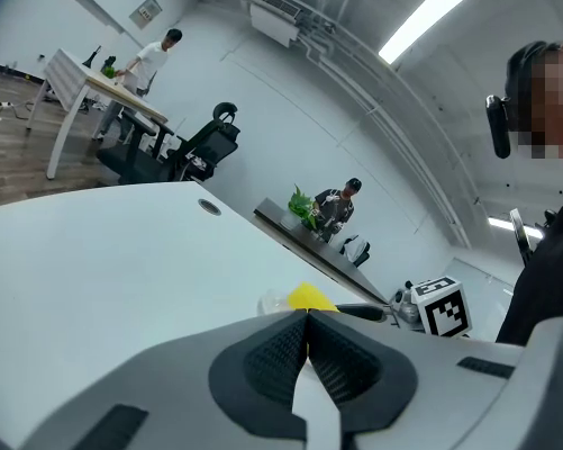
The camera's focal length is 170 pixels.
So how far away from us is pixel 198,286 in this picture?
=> 0.20 m
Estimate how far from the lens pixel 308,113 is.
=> 2.51 m
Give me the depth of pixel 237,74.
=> 2.35 m
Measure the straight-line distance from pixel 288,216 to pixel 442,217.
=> 4.08 m
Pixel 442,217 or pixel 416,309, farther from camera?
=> Pixel 442,217
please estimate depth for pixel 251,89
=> 2.42 m
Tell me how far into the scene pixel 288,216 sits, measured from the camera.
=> 0.92 m
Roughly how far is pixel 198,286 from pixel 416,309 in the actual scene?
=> 0.28 m
